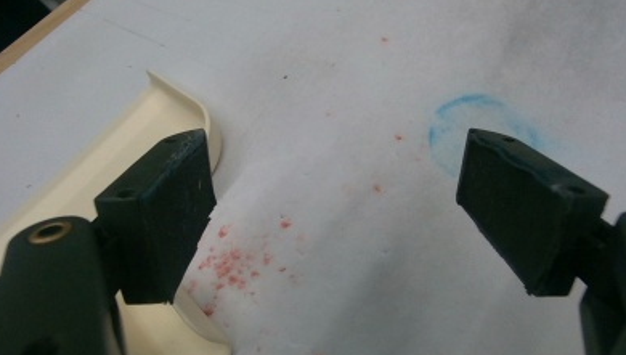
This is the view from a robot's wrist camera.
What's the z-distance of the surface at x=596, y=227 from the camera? 7.0 centimeters, roughly.
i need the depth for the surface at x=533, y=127 15.4 centimeters, roughly.
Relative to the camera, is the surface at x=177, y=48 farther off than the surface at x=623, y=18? yes
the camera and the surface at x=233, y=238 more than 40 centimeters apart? no
